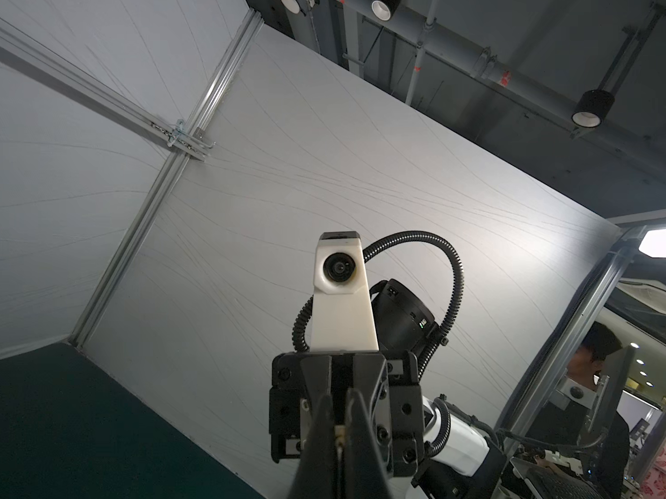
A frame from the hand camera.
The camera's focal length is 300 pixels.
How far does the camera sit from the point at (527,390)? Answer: 69.2 cm from the camera.
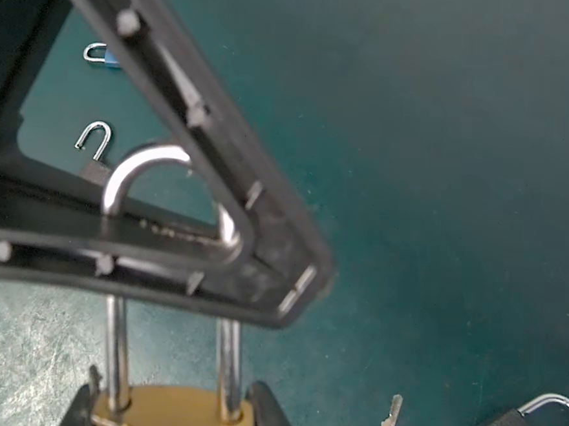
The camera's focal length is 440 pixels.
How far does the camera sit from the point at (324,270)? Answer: 7.2 cm from the camera.
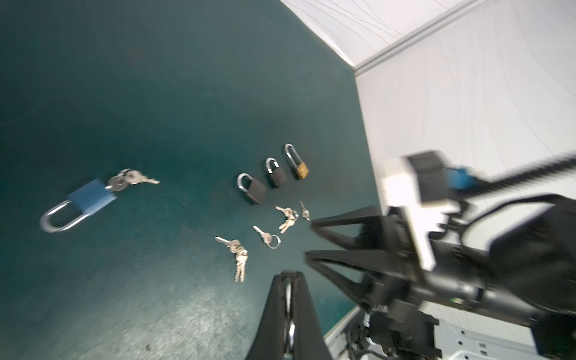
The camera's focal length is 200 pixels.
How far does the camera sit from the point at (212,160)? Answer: 29.1 cm from the camera.
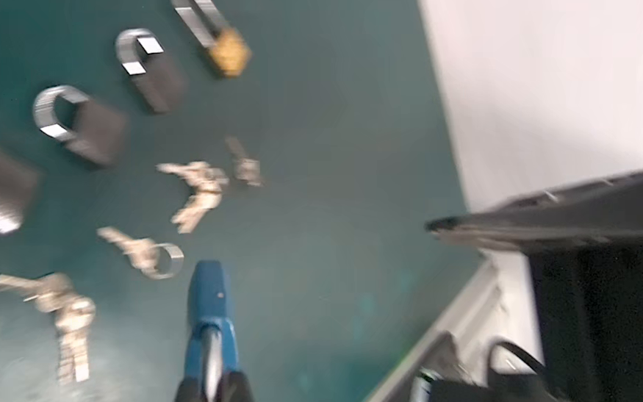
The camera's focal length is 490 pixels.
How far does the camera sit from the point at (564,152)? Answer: 73.6 cm from the camera.
